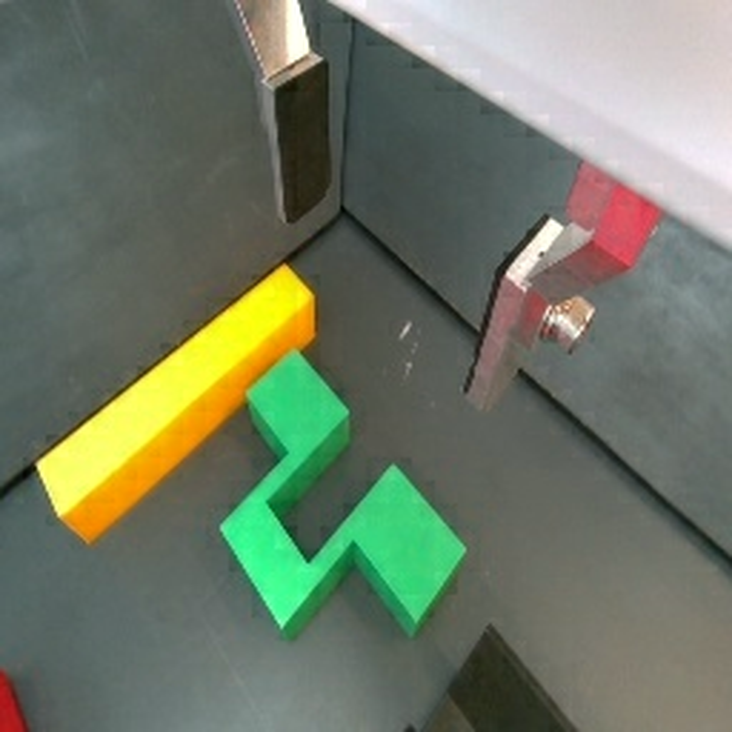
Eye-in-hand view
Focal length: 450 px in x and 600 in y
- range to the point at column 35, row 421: 312 mm
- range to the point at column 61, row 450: 285 mm
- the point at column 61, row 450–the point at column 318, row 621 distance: 184 mm
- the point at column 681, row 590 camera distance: 283 mm
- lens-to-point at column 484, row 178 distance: 317 mm
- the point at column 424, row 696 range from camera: 256 mm
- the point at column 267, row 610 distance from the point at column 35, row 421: 193 mm
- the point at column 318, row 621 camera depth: 274 mm
